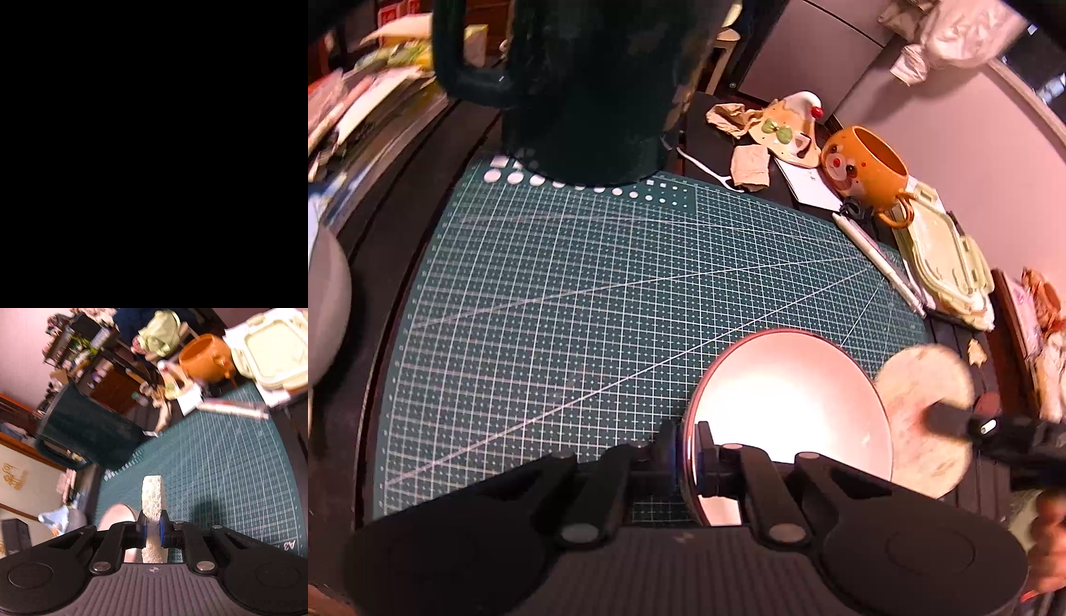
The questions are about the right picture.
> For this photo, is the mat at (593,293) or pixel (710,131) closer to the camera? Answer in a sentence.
I'd say the mat at (593,293).
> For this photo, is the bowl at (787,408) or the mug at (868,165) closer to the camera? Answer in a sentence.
I'd say the bowl.
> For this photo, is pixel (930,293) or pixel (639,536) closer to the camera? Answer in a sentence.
I'd say pixel (639,536).
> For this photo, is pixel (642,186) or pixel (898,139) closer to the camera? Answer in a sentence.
I'd say pixel (642,186).
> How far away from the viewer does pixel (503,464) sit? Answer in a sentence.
It's roughly 0.157 m from the lens.
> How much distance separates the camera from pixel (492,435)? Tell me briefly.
Roughly 0.160 m from the viewpoint.
